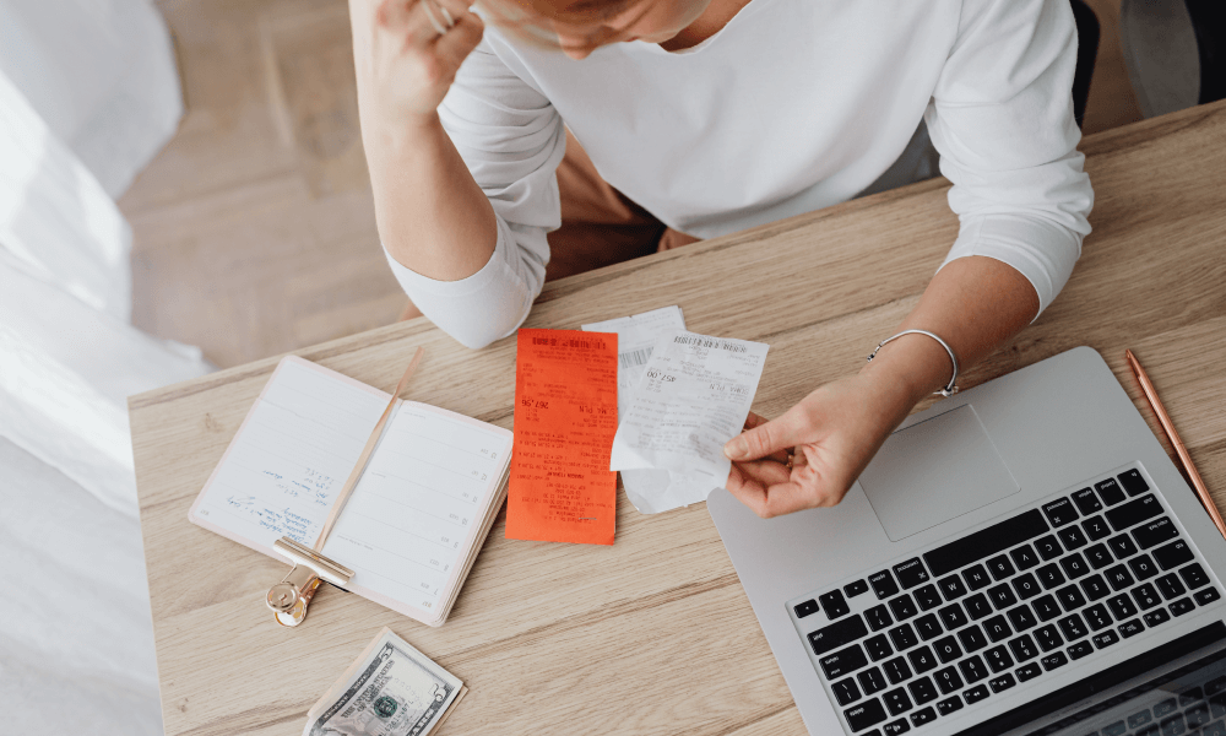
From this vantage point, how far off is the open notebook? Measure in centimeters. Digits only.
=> 59.2
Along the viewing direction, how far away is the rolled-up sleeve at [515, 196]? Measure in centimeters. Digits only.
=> 66.2
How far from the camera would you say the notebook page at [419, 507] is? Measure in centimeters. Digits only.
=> 58.9
